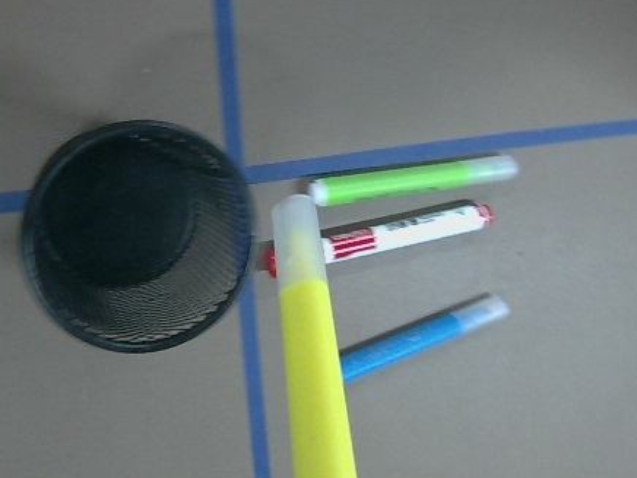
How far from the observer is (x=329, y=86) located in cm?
37.9

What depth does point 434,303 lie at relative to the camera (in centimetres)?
42.8

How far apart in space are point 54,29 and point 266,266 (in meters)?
0.162

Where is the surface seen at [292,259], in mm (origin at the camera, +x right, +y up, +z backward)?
(-8, -6, -206)

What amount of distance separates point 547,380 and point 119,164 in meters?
0.321

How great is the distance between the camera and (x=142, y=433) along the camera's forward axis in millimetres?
369

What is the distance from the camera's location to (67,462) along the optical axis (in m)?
0.356

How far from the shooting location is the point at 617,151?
46.3cm

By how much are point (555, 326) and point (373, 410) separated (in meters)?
0.143

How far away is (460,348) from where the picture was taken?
44.1cm

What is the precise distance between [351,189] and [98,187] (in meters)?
0.136

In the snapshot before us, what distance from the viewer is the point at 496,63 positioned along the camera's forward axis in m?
0.417

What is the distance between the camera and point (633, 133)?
0.466 m

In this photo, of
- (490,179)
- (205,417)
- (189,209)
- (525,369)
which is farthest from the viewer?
(525,369)

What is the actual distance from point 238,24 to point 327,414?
0.246 meters

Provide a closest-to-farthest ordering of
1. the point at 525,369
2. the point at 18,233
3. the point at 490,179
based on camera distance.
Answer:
the point at 18,233 → the point at 490,179 → the point at 525,369

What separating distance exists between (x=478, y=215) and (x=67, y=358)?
25.1cm

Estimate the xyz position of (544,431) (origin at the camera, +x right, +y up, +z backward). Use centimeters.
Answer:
(15.9, -13.6, -47.9)

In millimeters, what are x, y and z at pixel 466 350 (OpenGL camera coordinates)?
(96, -72, -443)

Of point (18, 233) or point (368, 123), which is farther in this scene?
point (368, 123)

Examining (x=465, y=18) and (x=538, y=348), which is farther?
(x=538, y=348)

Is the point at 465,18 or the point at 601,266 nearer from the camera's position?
the point at 465,18

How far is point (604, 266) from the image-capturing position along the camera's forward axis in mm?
476
